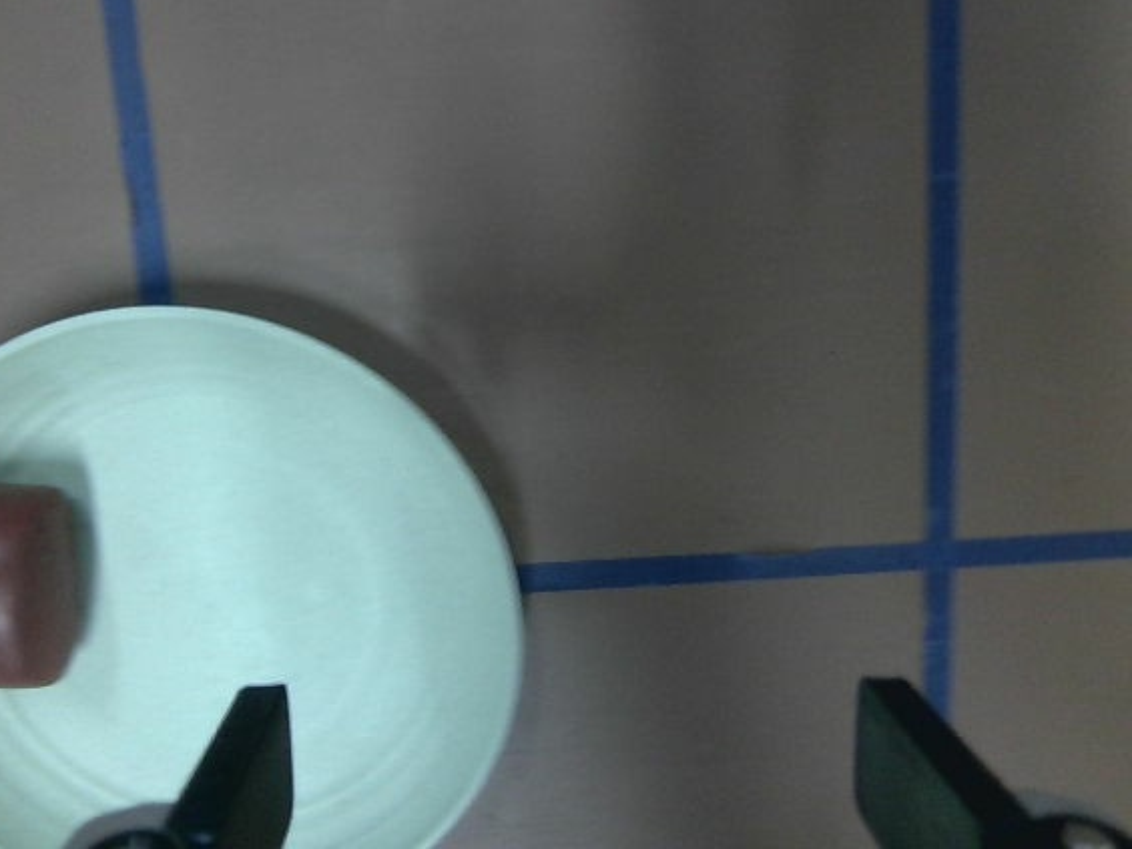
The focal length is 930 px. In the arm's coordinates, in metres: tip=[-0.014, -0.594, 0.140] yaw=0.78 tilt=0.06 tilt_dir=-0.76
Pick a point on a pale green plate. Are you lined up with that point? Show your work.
Pale green plate: at (292, 526)
Spot straight below the gripper: (532, 476)
Offset right in the picture ≈ -0.078 m
Offset up in the picture ≈ -0.014 m
Picture right, in the arm's axes = (cos(yaw), sin(yaw)) = (cos(0.78), sin(0.78)) = (0.711, 0.703)
Picture up, in the arm's axes = (-sin(yaw), cos(yaw)) = (-0.703, 0.711)
Move = offset right × picture right + offset up × picture up = -0.078 × (0.711, 0.703) + (-0.014) × (-0.703, 0.711) = (-0.046, -0.065) m
Target = tip + move = (-0.014, -0.594) + (-0.046, -0.065) = (-0.060, -0.659) m
Length of the move = √((-0.046)² + (-0.065)²) = 0.080 m
Lined up (within 0.02 m)? 0.080 ≥ 0.02, so no
